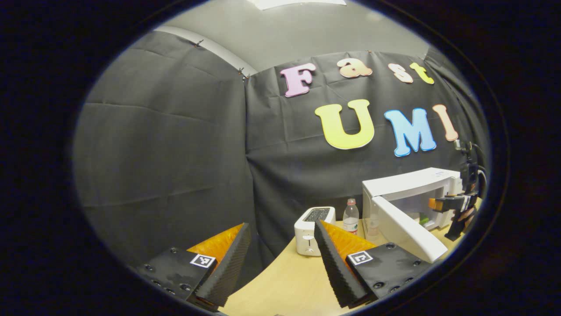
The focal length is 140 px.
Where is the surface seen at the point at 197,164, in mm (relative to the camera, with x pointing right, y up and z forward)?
(-406, -24, 607)

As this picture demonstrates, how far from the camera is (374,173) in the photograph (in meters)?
0.643

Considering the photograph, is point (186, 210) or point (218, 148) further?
point (218, 148)

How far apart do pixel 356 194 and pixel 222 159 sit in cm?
79.0

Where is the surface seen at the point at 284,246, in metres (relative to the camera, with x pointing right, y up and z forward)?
(0.035, -0.748, 0.882)

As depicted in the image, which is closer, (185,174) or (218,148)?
(185,174)

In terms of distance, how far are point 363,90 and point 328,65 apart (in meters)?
0.406

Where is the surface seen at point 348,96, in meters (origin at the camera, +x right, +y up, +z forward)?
(0.442, 0.463, 0.741)

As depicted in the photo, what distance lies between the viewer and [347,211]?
47.6cm

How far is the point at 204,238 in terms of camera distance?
50.7cm

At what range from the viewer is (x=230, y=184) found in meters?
0.761

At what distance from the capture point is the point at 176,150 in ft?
1.701

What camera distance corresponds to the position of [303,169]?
80.6 cm

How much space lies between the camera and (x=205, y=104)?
70.7cm

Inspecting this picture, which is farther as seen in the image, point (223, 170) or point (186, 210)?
point (223, 170)

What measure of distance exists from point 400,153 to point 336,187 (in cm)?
45.2

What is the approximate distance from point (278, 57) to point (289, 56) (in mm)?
213

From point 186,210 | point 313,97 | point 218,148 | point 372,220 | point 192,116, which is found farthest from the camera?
point 313,97

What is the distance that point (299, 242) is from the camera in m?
0.422

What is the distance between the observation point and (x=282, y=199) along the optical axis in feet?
2.802

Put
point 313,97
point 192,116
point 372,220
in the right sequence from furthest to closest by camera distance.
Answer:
1. point 313,97
2. point 192,116
3. point 372,220

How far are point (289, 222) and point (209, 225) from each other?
51.0 centimetres

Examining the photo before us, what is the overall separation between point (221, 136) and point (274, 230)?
0.807 m
